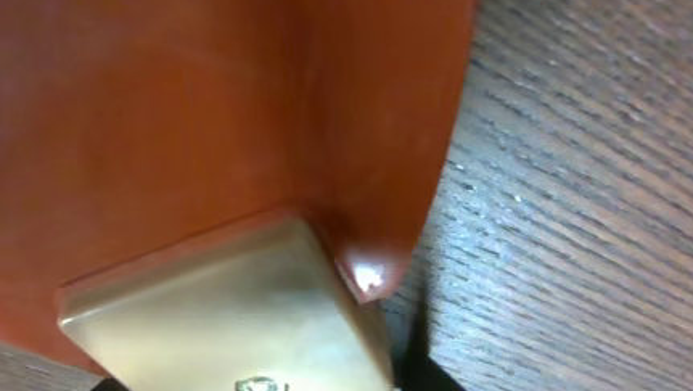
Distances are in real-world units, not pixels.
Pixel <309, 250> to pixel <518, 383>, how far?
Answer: 0.067m
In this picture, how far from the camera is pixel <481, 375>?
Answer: 0.104m
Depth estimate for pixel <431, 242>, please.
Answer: 0.082m
